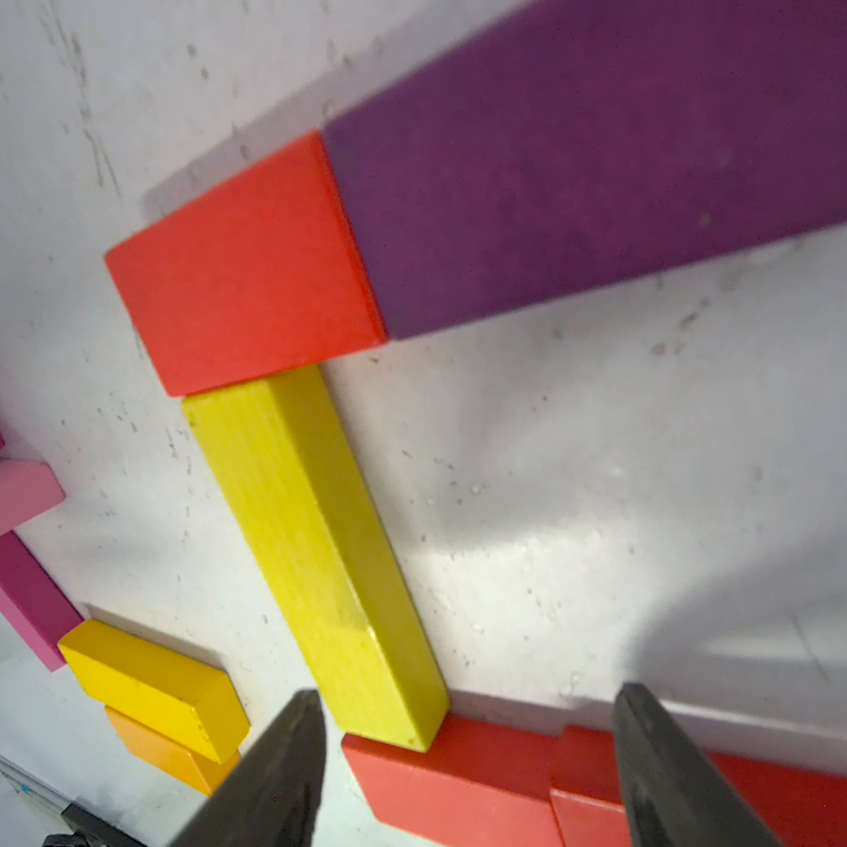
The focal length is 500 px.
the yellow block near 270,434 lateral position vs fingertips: Left 3.8 centimetres.
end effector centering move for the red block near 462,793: Left 0.1 centimetres, down 3.5 centimetres.
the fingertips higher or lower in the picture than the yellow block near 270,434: Lower.
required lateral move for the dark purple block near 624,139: Right.
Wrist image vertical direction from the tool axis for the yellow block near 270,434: Up.
